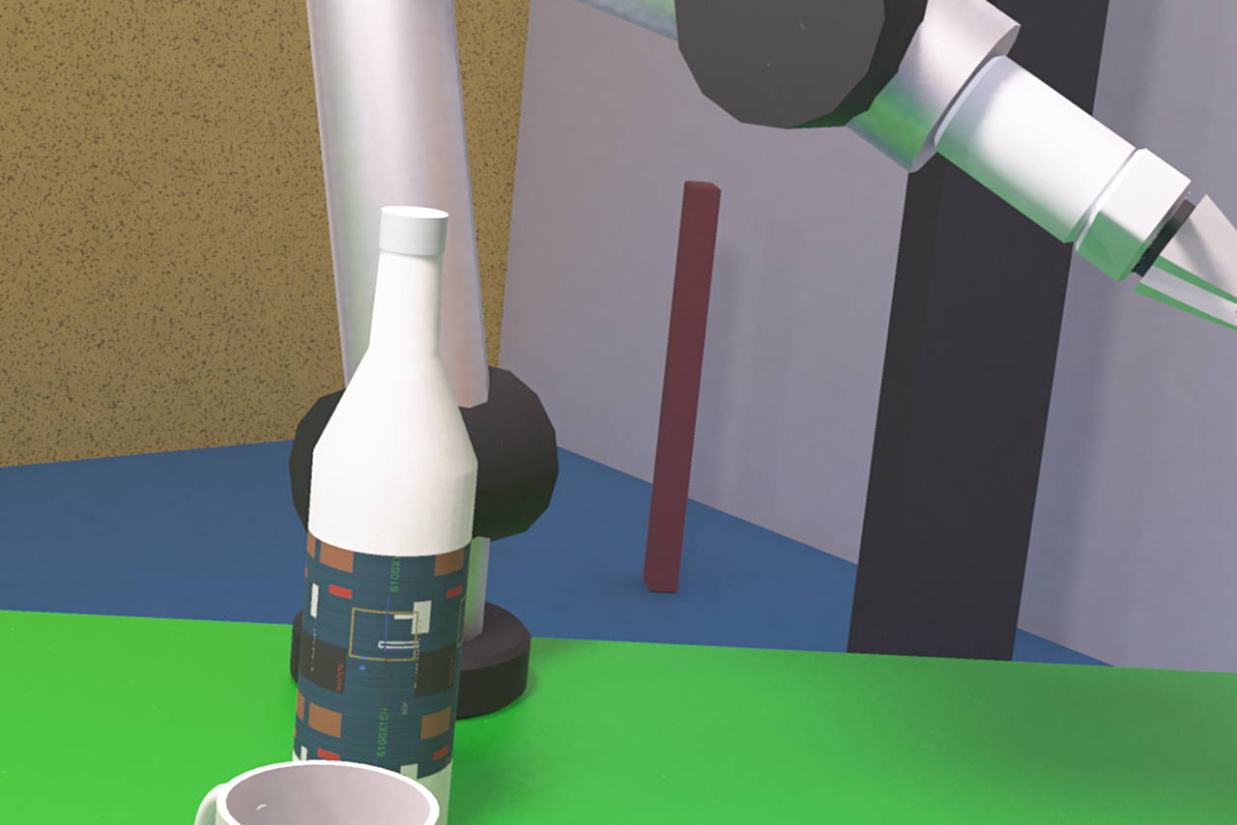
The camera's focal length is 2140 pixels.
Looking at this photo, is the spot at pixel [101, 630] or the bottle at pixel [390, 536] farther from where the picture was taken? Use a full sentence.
Given the spot at pixel [101, 630] and the bottle at pixel [390, 536], the farther one from the lens is the spot at pixel [101, 630].
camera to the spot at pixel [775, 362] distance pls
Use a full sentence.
The distance from the camera to the spot at pixel [775, 362] comes out to 4.01 m.
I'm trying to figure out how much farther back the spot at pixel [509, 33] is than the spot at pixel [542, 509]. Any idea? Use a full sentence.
The depth of the spot at pixel [509, 33] exceeds that of the spot at pixel [542, 509] by 3.24 m.
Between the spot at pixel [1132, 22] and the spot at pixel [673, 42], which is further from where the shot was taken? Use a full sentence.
Ranking the spot at pixel [673, 42] and the spot at pixel [1132, 22] by depth, the farther comes out as the spot at pixel [673, 42].
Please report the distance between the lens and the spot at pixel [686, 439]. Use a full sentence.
From the lens, the spot at pixel [686, 439] is about 3.55 m away.
